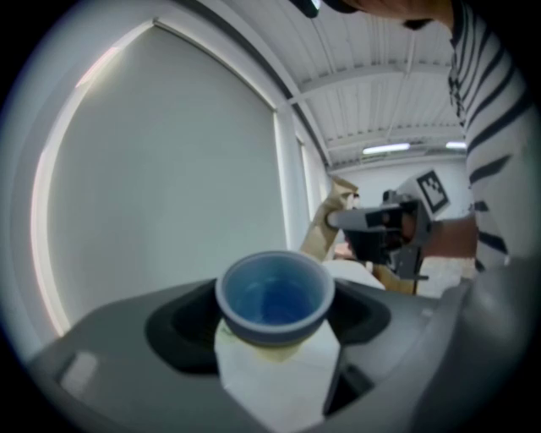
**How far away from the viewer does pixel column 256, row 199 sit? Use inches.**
35.5 inches

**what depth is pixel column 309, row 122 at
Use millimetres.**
1693 millimetres

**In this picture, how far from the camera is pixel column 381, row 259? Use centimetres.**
16.1 centimetres

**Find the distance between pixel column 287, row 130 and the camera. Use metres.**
1.264 metres

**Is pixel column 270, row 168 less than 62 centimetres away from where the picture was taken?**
no

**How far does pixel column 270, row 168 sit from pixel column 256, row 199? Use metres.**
0.400 metres

